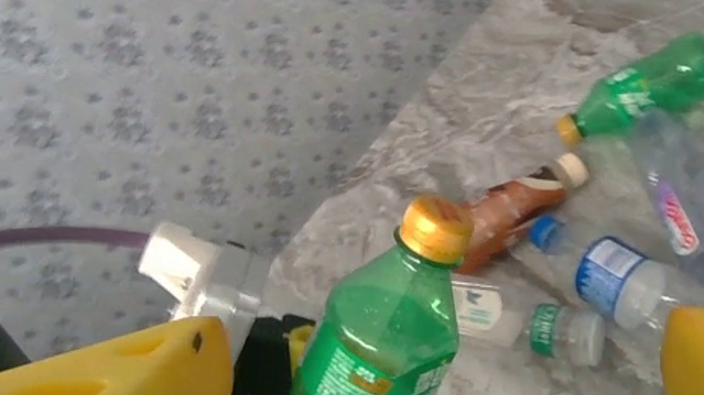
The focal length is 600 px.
Question: Find the true width of the blue label at (608, 263).
Answer: Probably around 38 mm.

Question: What depth does the camera see the yellow-capped green bottle at (382, 350) at?
Answer: It's 239 mm away.

